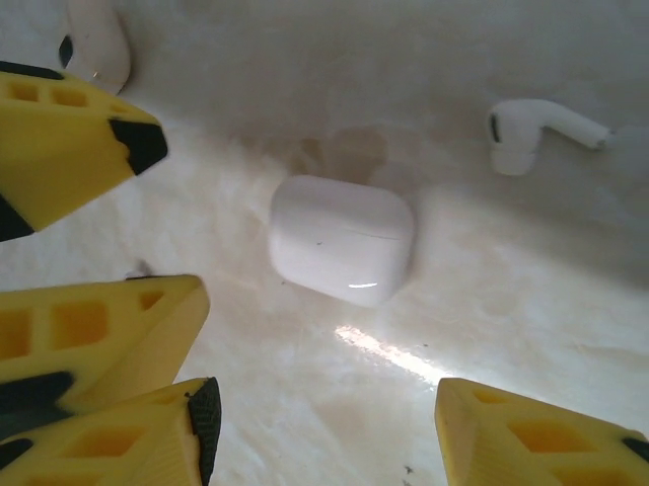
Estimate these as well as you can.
[request] How much farther from the viewer is the surface at (328, 84) than the surface at (624, 415)?
Options: 3.9 cm | 7.7 cm
[reply] 3.9 cm
[request] How much farther from the viewer is the surface at (95, 16) than the surface at (495, 380)?
Options: 3.9 cm | 6.6 cm | 2.3 cm | 1.3 cm
[reply] 6.6 cm
[request] How much farther from the viewer is the surface at (359, 386) than the surface at (543, 88)?
Options: 5.3 cm | 10.9 cm
[reply] 5.3 cm
[request] I want to know how far the surface at (267, 139) is from the camera.
Options: 11.8 cm | 7.8 cm | 18.0 cm | 5.1 cm
[reply] 18.0 cm
